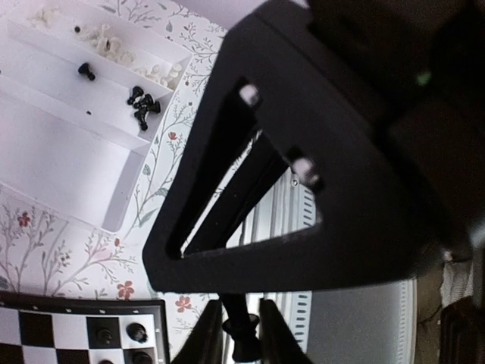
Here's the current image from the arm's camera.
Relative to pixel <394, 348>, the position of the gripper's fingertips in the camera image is higher.
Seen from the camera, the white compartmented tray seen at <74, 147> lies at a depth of 236 millimetres.
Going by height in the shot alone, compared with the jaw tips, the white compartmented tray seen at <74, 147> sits higher.
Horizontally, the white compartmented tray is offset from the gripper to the left.
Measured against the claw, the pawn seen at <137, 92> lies left.
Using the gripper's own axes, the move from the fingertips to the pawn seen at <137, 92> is 128 millimetres left, 58 millimetres up and 245 millimetres forward.
